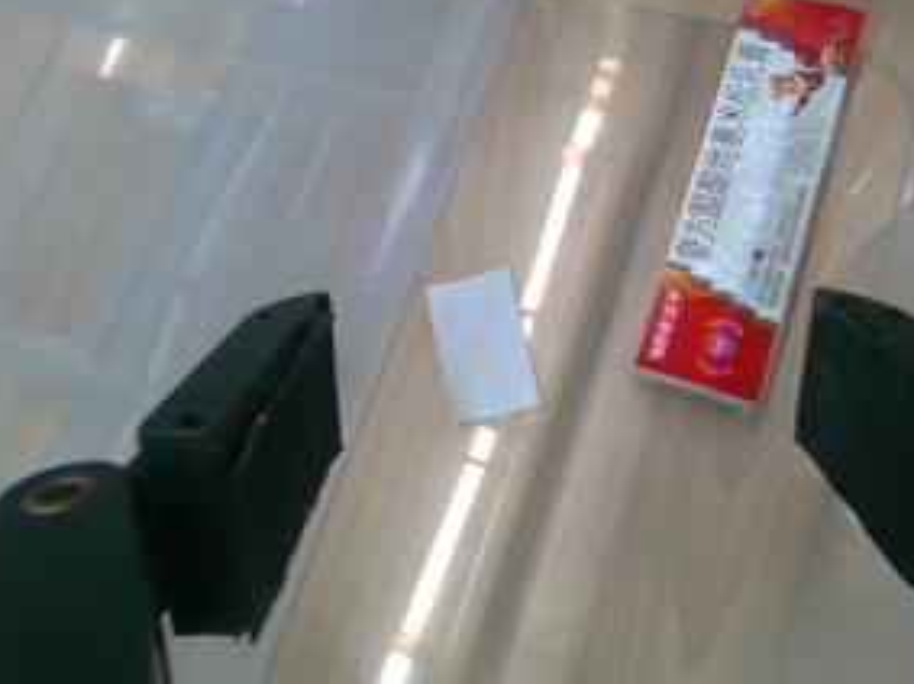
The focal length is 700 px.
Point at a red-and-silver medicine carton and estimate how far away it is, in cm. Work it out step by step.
Position in the image: (731, 266)
Endpoints: (693, 177), (808, 212)
Size in the image = √((808 - 693)² + (212 - 177)²) = 120 px
Actual size ≈ 3.7 cm
Distance from the camera = focal length · actual size / size in the image = 700 · 3.7 / 120 = 21.6 cm
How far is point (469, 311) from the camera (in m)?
0.26
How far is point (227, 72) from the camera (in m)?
0.31
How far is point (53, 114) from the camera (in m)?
0.32
